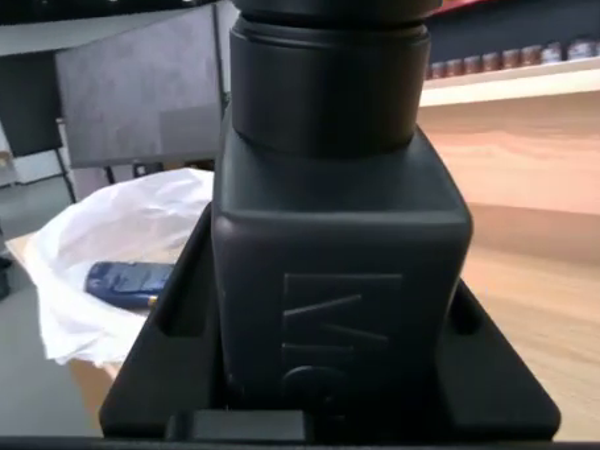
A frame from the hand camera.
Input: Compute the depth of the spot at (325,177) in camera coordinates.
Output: 67 millimeters
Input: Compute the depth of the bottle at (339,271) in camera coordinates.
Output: 62 millimeters
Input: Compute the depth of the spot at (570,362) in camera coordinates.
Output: 315 millimeters
